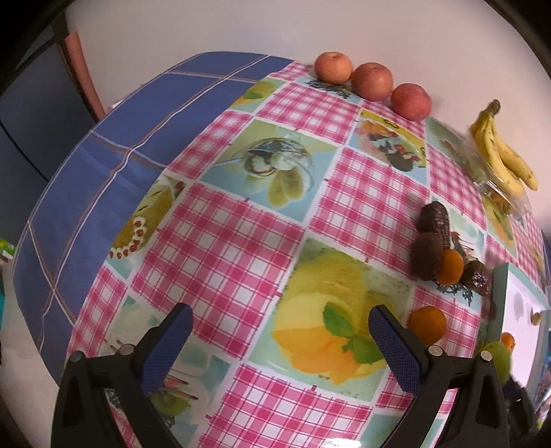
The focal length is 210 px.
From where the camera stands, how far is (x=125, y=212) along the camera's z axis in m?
0.185

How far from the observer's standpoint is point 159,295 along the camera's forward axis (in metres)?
0.158

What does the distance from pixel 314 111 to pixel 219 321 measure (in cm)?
27.8

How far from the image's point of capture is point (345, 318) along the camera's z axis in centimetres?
16.0

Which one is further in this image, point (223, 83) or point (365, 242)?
point (223, 83)

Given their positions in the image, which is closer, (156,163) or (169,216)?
(169,216)

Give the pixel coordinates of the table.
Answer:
(103, 155)

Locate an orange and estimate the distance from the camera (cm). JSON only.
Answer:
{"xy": [427, 325], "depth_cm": 13.5}

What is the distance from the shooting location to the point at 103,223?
179 mm

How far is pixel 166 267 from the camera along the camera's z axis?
6.59 inches

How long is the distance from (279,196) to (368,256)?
101 millimetres

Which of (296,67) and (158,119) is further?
(296,67)

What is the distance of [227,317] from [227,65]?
1.542 ft

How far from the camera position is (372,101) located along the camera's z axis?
0.939ft

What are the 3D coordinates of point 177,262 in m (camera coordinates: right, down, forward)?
(-0.089, 0.017, 0.170)

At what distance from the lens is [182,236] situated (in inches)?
7.05

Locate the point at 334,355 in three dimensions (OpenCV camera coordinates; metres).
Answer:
(0.045, 0.091, 0.149)

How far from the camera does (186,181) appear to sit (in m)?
0.200

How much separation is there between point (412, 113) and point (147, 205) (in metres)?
0.413
